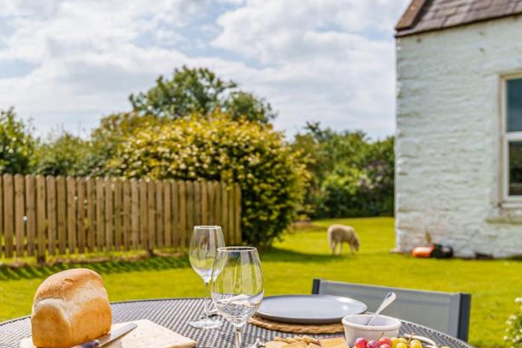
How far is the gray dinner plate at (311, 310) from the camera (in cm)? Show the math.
Endpoints: (257, 309), (367, 308)
Physical size ≈ 36.9 cm
Size in the image = √((367 − 257)² + (309 − 308)²) = 110 px
Focal length ≈ 530 px
Distance = focal length × physical size ÷ size in the image = 530 × 36.9 ÷ 110 = 177.8 cm
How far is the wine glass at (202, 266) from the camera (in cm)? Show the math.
Endpoints: (208, 225), (204, 329)
Physical size ≈ 32.5 cm
Size in the image = √((208 − 204)² + (329 − 225)²) = 104 px
Distance = focal length × physical size ÷ size in the image = 530 × 32.5 ÷ 104 = 165.6 cm
